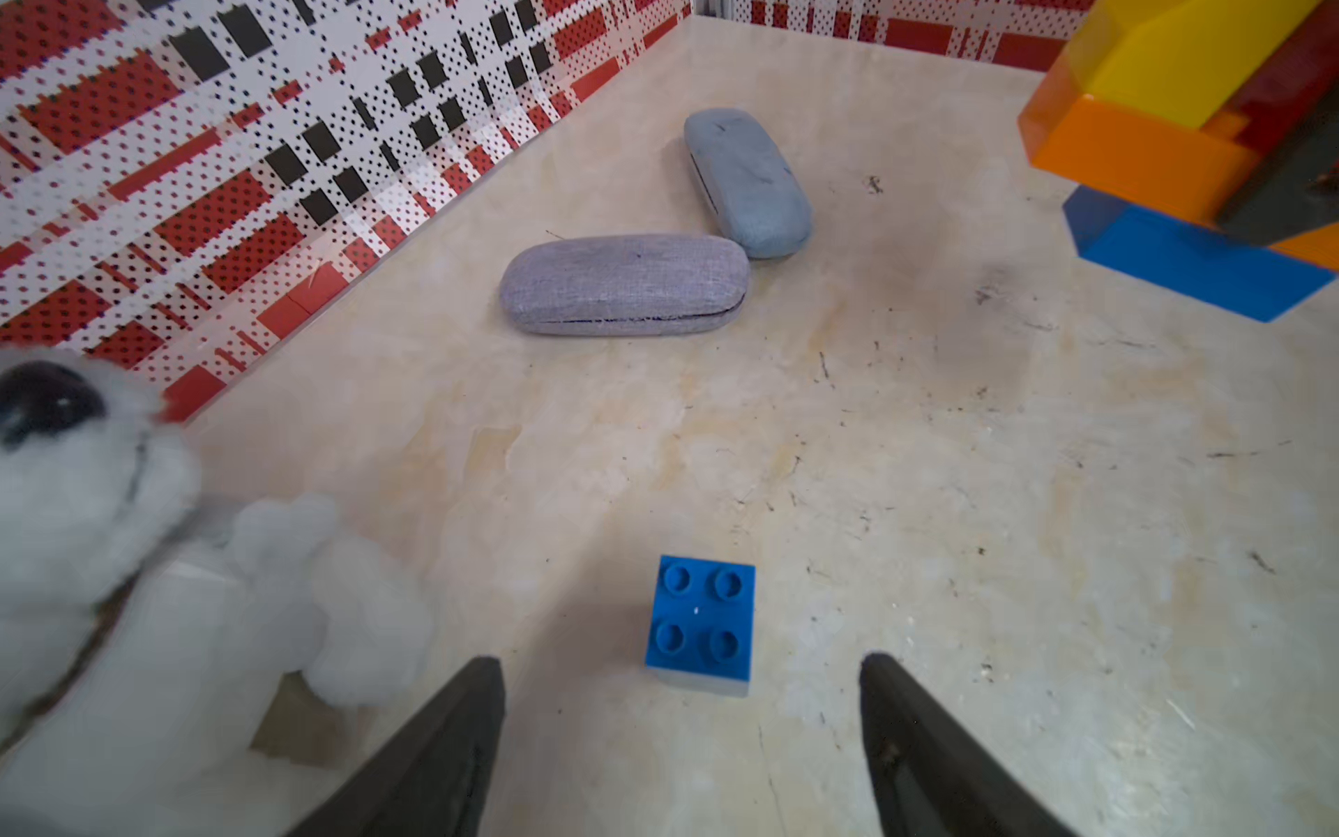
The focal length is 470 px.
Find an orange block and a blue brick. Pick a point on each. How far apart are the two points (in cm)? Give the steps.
Orange block: at (1159, 146), depth ≈ 12.8 cm
Blue brick: at (701, 619), depth ≈ 14.4 cm
Offset across the image ≈ 17.8 cm
Depth offset = 14.4 - 12.8 = 1.6 cm
Distance = sqrt(offset across the image^2 + depth offset^2) = sqrt(17.8^2 + 1.6^2) = 17.9 cm
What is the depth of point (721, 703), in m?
0.199
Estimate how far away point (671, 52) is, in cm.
51.3
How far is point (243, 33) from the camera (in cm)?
29.4
